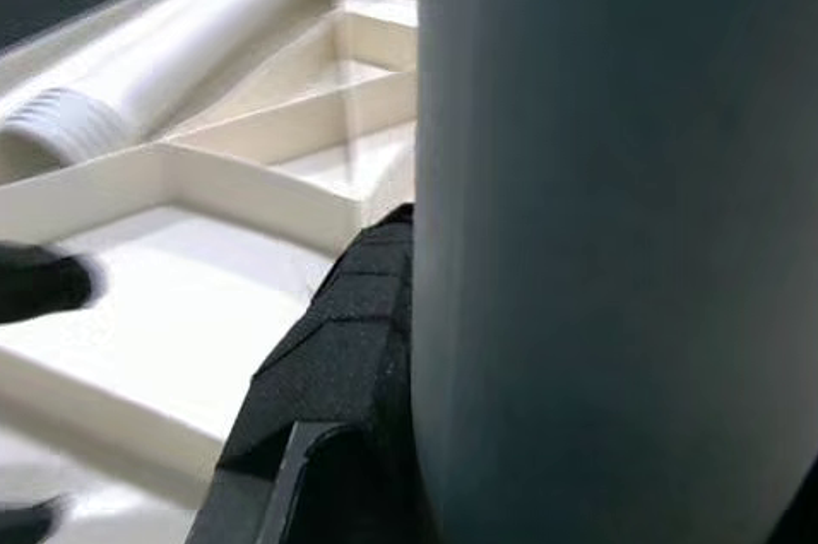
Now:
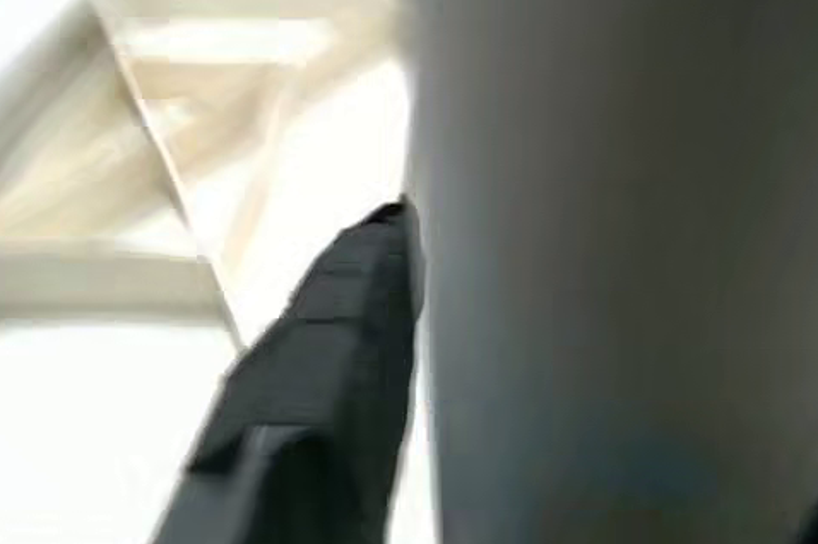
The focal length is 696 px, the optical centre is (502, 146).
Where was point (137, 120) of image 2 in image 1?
[335, 70]
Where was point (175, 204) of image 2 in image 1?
[345, 148]
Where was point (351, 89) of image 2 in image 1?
hidden
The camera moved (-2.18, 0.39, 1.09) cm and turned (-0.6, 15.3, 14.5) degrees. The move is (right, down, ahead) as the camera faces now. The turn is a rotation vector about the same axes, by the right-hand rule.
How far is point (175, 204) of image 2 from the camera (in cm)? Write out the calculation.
In image 1: (345, 148)
Lens distortion: small
Corrected for the turn = (345, 148) rotated by (0.6, -15.3, -14.5) degrees = (139, 209)
Disparity in x = 139 − 175 = -36 px
Pixels from centre = 139 − 502 = -363 px
Depth = (focal length × move right − pixels from centre × move ahead) / disparity = (696 × (-2.18) − (-363) × 1.09) / (-36) = (-1517.28 − (-395.67)) / (-36) = -1121.61 / (-36) = 31.2 cm
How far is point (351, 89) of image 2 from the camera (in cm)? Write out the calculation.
In image 1: hidden, so can't triangulate
Depth ≈ 38.7 cm
